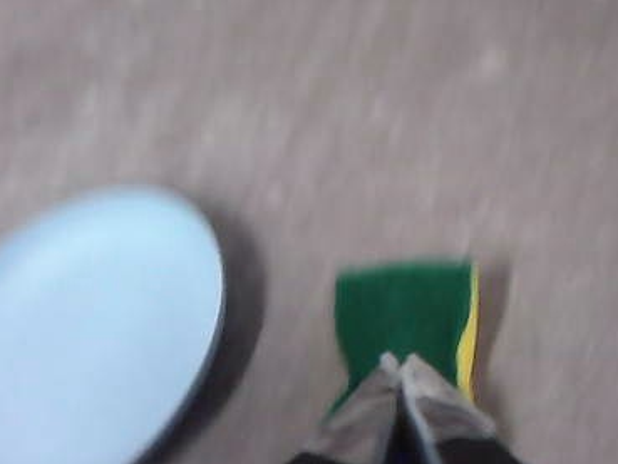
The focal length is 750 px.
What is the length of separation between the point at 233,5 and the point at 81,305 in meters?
0.269

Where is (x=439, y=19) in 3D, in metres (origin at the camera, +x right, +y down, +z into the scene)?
(0.086, -0.141, 0.493)

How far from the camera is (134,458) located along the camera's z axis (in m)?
0.373

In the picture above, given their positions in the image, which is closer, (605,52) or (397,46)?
(605,52)

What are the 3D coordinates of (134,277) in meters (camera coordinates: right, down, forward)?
(-0.103, 0.027, 0.468)

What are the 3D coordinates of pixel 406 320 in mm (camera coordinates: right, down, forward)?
(42, 39, 329)

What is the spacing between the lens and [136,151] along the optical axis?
1.797 feet

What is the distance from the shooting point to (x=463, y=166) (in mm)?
414

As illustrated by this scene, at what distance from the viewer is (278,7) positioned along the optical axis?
0.578 meters

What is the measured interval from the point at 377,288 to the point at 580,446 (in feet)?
0.361

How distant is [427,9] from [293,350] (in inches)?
10.02

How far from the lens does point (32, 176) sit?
583 millimetres

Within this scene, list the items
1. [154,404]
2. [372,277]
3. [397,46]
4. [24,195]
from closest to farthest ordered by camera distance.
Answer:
[372,277] < [154,404] < [397,46] < [24,195]

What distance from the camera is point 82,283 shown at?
1.592ft

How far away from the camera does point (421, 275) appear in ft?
1.106

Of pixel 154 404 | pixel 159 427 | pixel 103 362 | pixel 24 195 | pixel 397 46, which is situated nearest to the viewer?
pixel 159 427

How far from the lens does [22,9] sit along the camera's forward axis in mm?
753

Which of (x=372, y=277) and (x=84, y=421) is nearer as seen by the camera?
(x=372, y=277)

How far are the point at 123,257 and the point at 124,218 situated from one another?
0.025 metres

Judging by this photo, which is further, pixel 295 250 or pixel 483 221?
pixel 295 250

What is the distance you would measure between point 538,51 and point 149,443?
11.99 inches

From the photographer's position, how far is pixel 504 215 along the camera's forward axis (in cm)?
38.3

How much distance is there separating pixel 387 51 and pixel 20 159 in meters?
0.293
